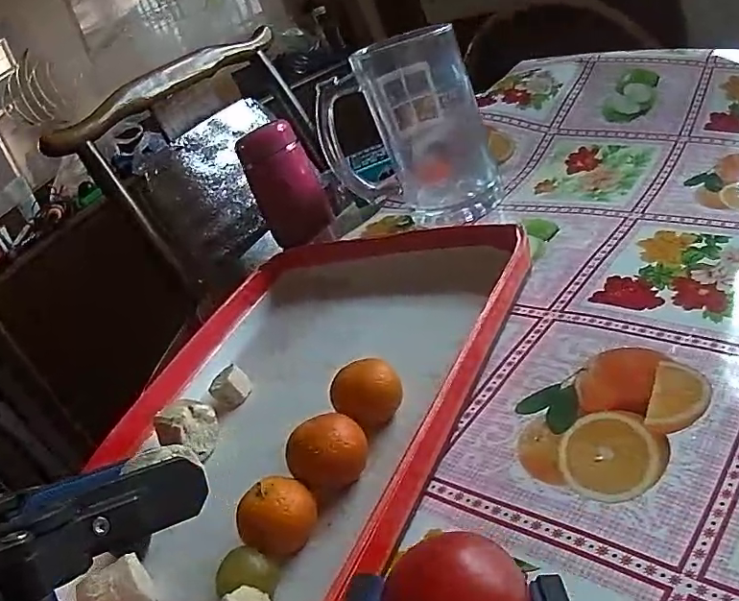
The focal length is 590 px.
**Question:** How far away from the viewer does the surface at (38, 478) sit (centimeters)? No need to be exact.
**Answer:** 113

**Question:** Quick one: the surface at (543, 14) or the surface at (154, 518), which is farther out from the camera?
**Answer:** surface at (543, 14)

**Question:** I'd like the distance from the camera to the surface at (227, 520). Give it in centimeters. No need to be exact.
**Answer:** 27

**Question:** Roughly how far is the surface at (38, 478) from the surface at (475, 425) in the actual scene (centimeters)? No need to be exact.
**Answer:** 122

**Question:** Is the distance from the camera to the surface at (575, 238) greater than the distance to the surface at (675, 116)?
**Answer:** No

**Question:** Depth of the surface at (475, 425) from the viewer (centimeters)? No need to be exact.
**Answer:** 26

